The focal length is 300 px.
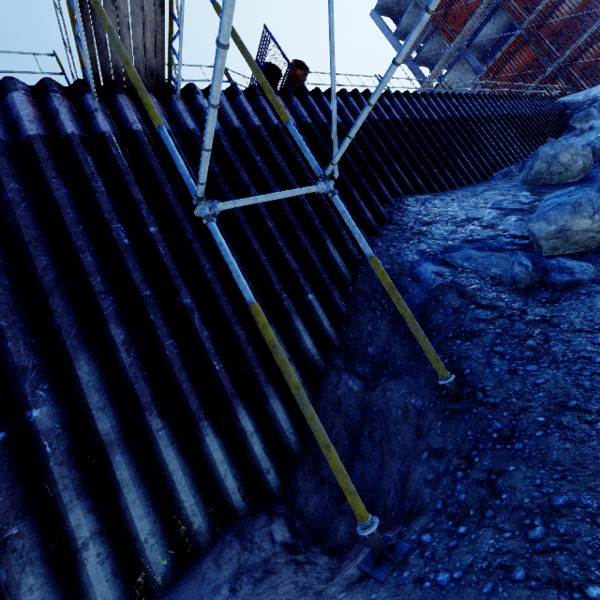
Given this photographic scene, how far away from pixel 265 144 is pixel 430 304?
15.8ft

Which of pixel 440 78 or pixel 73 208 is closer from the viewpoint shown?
pixel 73 208

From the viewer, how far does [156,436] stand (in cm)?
374

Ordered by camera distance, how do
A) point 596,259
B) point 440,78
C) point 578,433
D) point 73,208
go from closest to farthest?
1. point 578,433
2. point 596,259
3. point 73,208
4. point 440,78

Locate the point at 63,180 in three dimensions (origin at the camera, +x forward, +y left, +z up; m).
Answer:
(4.58, 3.61, 1.82)

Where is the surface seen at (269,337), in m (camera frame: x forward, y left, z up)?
(2.44, 0.25, -0.30)

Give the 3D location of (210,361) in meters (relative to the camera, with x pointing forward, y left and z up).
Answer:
(4.35, 1.30, -0.89)

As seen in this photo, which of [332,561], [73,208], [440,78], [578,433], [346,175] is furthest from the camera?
[440,78]

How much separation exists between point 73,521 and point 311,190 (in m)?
4.36

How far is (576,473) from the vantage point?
5.96 feet

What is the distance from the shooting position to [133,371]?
391 centimetres

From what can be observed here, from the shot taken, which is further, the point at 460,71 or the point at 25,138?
the point at 460,71

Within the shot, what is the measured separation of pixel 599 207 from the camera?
140 inches

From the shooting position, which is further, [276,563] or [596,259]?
[596,259]

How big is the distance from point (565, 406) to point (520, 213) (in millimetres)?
4712

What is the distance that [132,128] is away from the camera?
5.36 metres

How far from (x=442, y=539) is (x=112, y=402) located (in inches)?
149

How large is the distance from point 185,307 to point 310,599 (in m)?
3.59

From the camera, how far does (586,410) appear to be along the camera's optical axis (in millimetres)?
2172

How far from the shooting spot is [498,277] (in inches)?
168

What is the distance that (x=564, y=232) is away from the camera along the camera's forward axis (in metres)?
3.80

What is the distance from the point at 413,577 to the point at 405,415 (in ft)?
5.67

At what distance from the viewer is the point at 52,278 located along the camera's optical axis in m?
3.98
